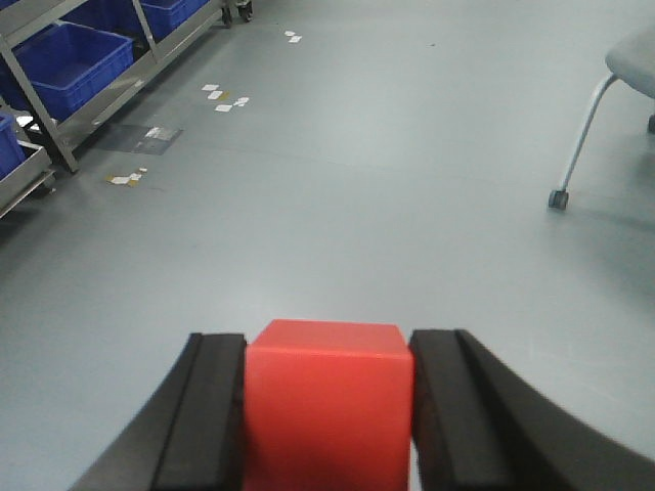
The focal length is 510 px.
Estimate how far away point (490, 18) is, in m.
2.45
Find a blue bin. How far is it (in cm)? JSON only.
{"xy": [72, 60], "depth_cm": 230.1}
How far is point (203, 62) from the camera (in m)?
2.54
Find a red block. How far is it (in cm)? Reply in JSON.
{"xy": [329, 401], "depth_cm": 9.1}
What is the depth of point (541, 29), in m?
2.29
